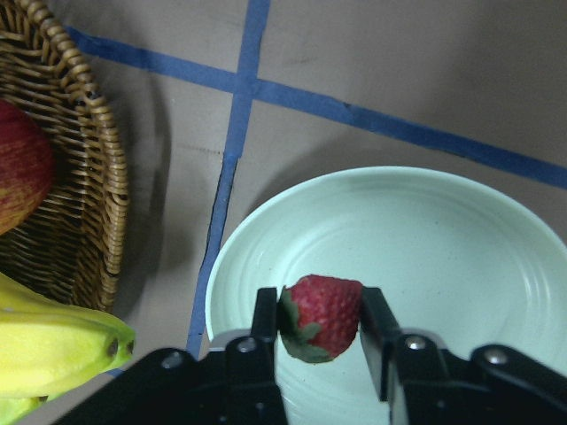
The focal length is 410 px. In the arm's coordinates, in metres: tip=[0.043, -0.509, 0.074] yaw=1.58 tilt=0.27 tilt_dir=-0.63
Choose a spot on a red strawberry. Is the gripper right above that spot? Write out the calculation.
Red strawberry: at (320, 307)
Going straight down, the gripper lands at: (320, 311)
Error right in the picture ≈ 0.002 m
Error up in the picture ≈ 0.013 m
Picture right, in the arm's axes = (cos(yaw), sin(yaw)) = (cos(1.58), sin(1.58)) = (-0.009, 1.000)
Picture up, in the arm's axes = (-sin(yaw), cos(yaw)) = (-1.000, -0.009)
Move = error right * picture right + error up * picture up = 0.002 * (-0.009, 1.000) + 0.013 * (-1.000, -0.009) = (-0.013, 0.002) m
Target = tip + move = (0.043, -0.509) + (-0.013, 0.002) = (0.030, -0.507) m
Distance to move = sqrt((-0.013)^2 + 0.002^2) = 0.013 m
Lined up (within 0.02 m)? 0.013 < 0.02, so yes
